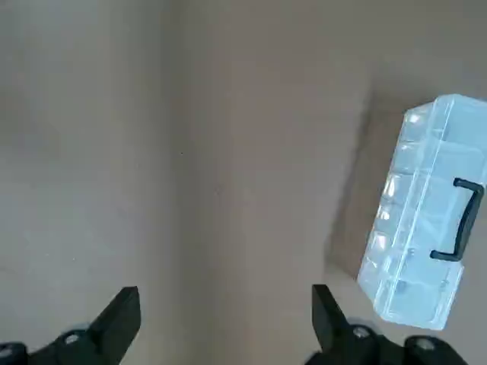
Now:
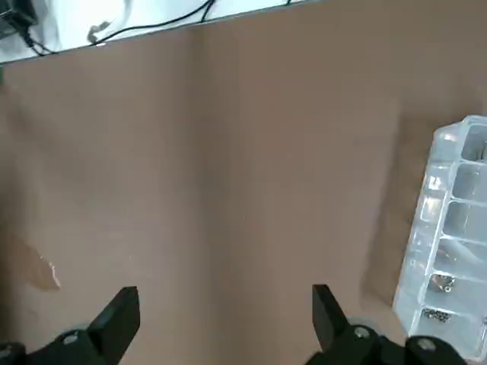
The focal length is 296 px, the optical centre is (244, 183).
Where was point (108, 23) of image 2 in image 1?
out of view
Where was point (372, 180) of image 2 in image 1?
[345, 158]
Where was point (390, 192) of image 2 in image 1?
[361, 170]
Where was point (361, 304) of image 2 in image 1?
[328, 278]
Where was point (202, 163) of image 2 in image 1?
[174, 134]
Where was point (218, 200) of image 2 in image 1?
[190, 174]
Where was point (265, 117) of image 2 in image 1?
[242, 89]
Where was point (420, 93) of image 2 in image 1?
[394, 75]
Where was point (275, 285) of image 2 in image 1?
[247, 261]
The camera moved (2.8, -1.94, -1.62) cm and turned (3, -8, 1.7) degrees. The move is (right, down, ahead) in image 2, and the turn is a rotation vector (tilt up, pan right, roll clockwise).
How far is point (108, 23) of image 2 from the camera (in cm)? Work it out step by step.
Same point in image 1: out of view, so can't triangulate
Estimated depth ≈ 57.1 cm
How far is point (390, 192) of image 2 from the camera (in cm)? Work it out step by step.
Same point in image 1: (361, 170)
Lens distortion: small
Corrected for the turn = (361, 170) rotated by (-3, 8, -1.7) degrees = (411, 181)
Disparity in x = 411 - 390 = 21 px
Pixels from centre = 411 - 244 = 167 px
Depth = (focal length × move right - pixels from centre × move ahead) / disparity = (296 × 2.8 - 167 × (-1.62)) / 21 = (828.8 - (-270.54)) / 21 = 1099.34 / 21 = 52.3 cm
